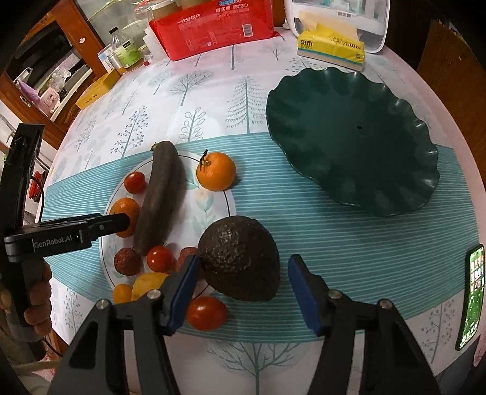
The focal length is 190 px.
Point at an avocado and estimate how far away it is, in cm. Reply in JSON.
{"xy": [237, 251], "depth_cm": 11.2}
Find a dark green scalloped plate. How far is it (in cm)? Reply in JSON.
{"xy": [341, 128], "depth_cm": 18.6}
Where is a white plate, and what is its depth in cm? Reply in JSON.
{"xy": [203, 206], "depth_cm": 19.0}
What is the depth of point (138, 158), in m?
0.237
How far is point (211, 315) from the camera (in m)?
0.133
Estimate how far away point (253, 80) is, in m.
0.251
